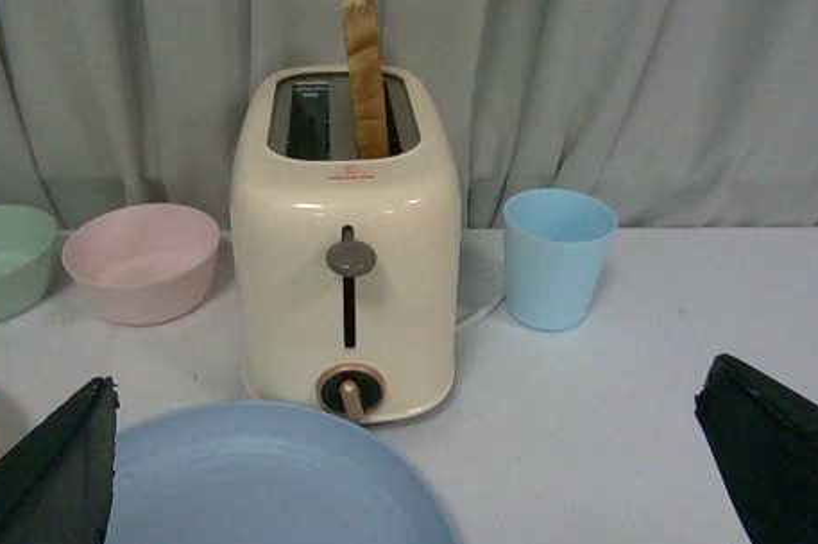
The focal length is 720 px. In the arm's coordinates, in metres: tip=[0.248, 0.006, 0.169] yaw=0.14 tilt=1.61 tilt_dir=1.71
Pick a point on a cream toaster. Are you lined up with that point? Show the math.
Cream toaster: at (346, 240)
Going straight down, the gripper lands: below the picture
Gap right in the picture ~ 0.000 m
Gap up in the picture ~ 0.227 m
Picture right, in the arm's axes = (cos(yaw), sin(yaw)) = (cos(0.14), sin(0.14)) = (0.990, 0.140)
Picture up, in the arm's axes = (-sin(yaw), cos(yaw)) = (-0.140, 0.990)
Move = gap right * picture right + gap up * picture up = 0.000 * (0.990, 0.140) + 0.227 * (-0.140, 0.990) = (-0.032, 0.225) m
New position = tip + move = (0.248, 0.006) + (-0.032, 0.225) = (0.216, 0.231) m
Distance to move = sqrt((-0.032)**2 + 0.225**2) = 0.227 m
Lined up (within 0.02 m)? 0.227 >= 0.02, so no
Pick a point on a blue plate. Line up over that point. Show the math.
Blue plate: at (267, 521)
Going straight down, the gripper lands: below the picture
Gap right in the picture ~ -0.044 m
Gap up in the picture ~ 0.179 m
Picture right, in the arm's axes = (cos(yaw), sin(yaw)) = (cos(0.14), sin(0.14)) = (0.990, 0.140)
Picture up, in the arm's axes = (-sin(yaw), cos(yaw)) = (-0.140, 0.990)
Move = gap right * picture right + gap up * picture up = -0.044 * (0.990, 0.140) + 0.179 * (-0.140, 0.990) = (-0.069, 0.171) m
New position = tip + move = (0.248, 0.006) + (-0.069, 0.171) = (0.179, 0.177) m
Distance to move = sqrt((-0.069)**2 + 0.171**2) = 0.184 m
Lined up before the move (within 0.02 m)? 0.184 >= 0.02, so no
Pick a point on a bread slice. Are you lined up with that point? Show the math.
Bread slice: at (362, 29)
Going straight down, the gripper lands: below the picture
Gap right in the picture ~ 0.013 m
Gap up in the picture ~ 0.326 m
Picture right, in the arm's axes = (cos(yaw), sin(yaw)) = (cos(0.14), sin(0.14)) = (0.990, 0.140)
Picture up, in the arm's axes = (-sin(yaw), cos(yaw)) = (-0.140, 0.990)
Move = gap right * picture right + gap up * picture up = 0.013 * (0.990, 0.140) + 0.326 * (-0.140, 0.990) = (-0.033, 0.325) m
New position = tip + move = (0.248, 0.006) + (-0.033, 0.325) = (0.215, 0.331) m
Distance to move = sqrt((-0.033)**2 + 0.325**2) = 0.327 m
Lined up (within 0.02 m)? 0.327 >= 0.02, so no
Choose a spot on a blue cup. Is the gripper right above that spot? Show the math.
Blue cup: at (561, 265)
Going straight down, the gripper lands: below the picture
Gap right in the picture ~ 0.144 m
Gap up in the picture ~ 0.328 m
Picture right, in the arm's axes = (cos(yaw), sin(yaw)) = (cos(0.14), sin(0.14)) = (0.990, 0.140)
Picture up, in the arm's axes = (-sin(yaw), cos(yaw)) = (-0.140, 0.990)
Move = gap right * picture right + gap up * picture up = 0.144 * (0.990, 0.140) + 0.328 * (-0.140, 0.990) = (0.097, 0.345) m
New position = tip + move = (0.248, 0.006) + (0.097, 0.345) = (0.345, 0.351) m
Distance to move = sqrt(0.097**2 + 0.345**2) = 0.358 m
Lined up (within 0.02 m)? 0.358 >= 0.02, so no
